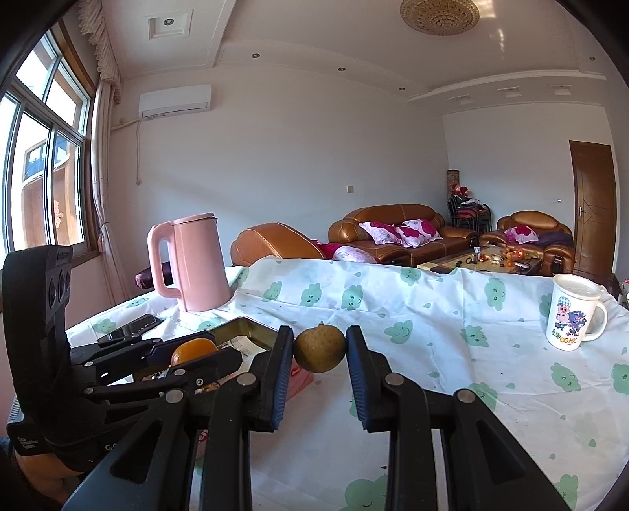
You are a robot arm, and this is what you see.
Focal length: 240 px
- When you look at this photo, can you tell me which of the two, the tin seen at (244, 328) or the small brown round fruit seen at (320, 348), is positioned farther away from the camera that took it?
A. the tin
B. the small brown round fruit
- A.
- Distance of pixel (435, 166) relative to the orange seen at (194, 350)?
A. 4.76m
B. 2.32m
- A.
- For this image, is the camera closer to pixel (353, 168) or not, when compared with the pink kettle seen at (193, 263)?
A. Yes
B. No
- B.
